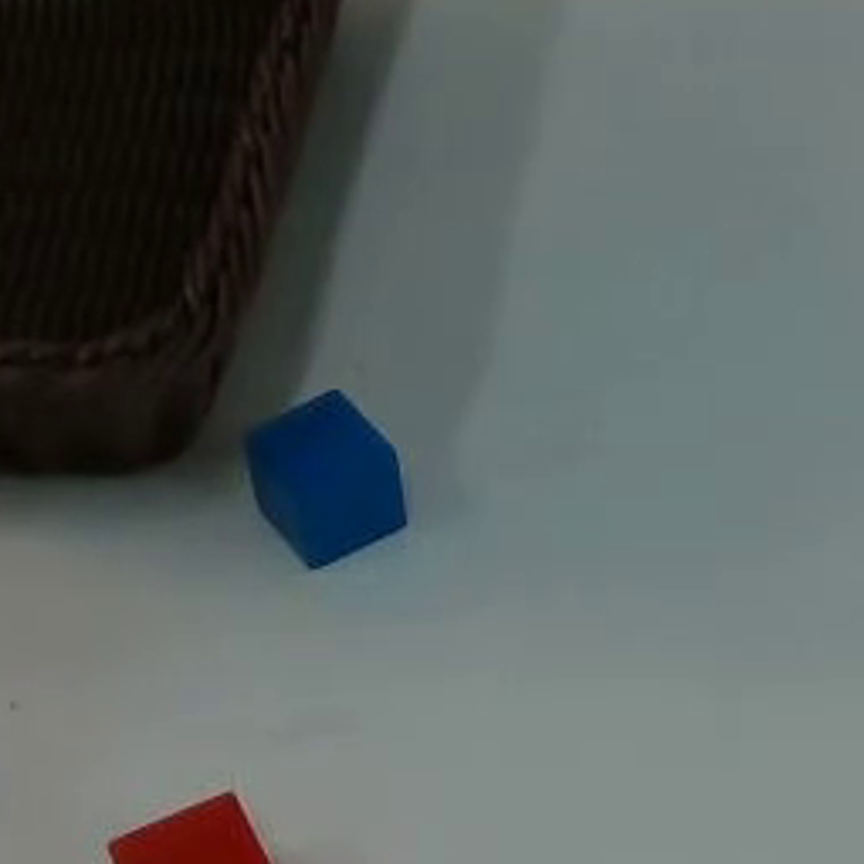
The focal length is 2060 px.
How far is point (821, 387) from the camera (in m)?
0.574
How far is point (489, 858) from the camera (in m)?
0.474
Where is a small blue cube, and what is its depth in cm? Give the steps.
Pixel: (326, 472)
Edge pixels: (293, 411), (361, 548)
Size in pixels = sqrt((361 - 293)**2 + (548 - 411)**2) = 153 px
Actual size ~ 3.9 cm
Distance = focal length * actual size / size in pixels = 2060 * 3.9 / 153 = 52.5 cm
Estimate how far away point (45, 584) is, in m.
0.535
